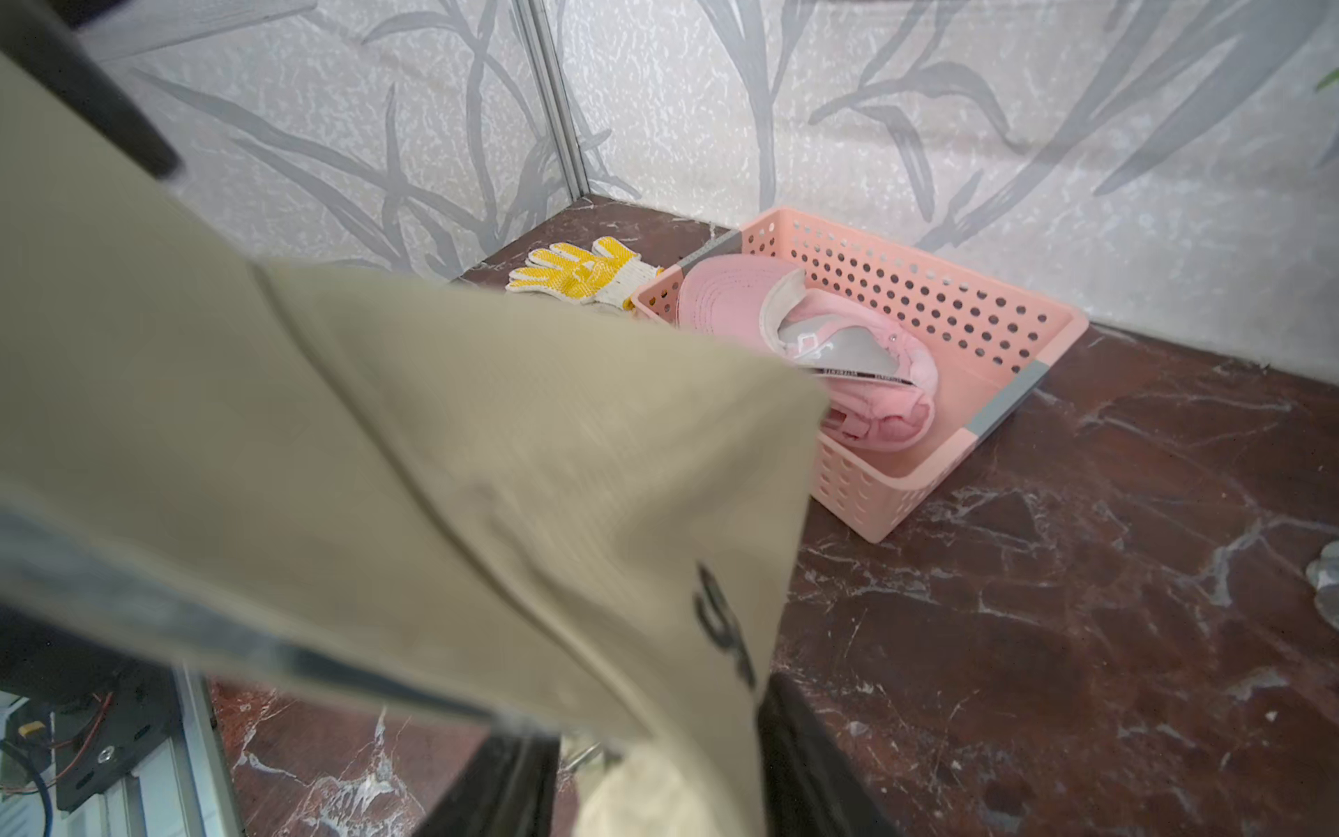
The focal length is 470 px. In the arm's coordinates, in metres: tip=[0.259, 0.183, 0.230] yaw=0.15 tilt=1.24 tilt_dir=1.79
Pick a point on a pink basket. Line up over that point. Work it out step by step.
Pink basket: at (997, 333)
Spot straight below the gripper: (734, 829)
Gap right in the picture ≈ 0.250 m
Gap up in the picture ≈ 0.289 m
Picture right, in the arm's axes = (cos(yaw), sin(yaw)) = (cos(0.15), sin(0.15)) = (0.989, 0.149)
Picture up, in the arm's axes = (-sin(yaw), cos(yaw)) = (-0.149, 0.989)
Move = gap right × picture right + gap up × picture up = 0.250 × (0.989, 0.149) + 0.289 × (-0.149, 0.989) = (0.204, 0.323) m
Goal = tip + move = (0.259, 0.183) + (0.204, 0.323) = (0.463, 0.506) m
Length of the move = √(0.204² + 0.323²) = 0.382 m
Lined up before the move (within 0.02 m)? 0.382 ≥ 0.02, so no
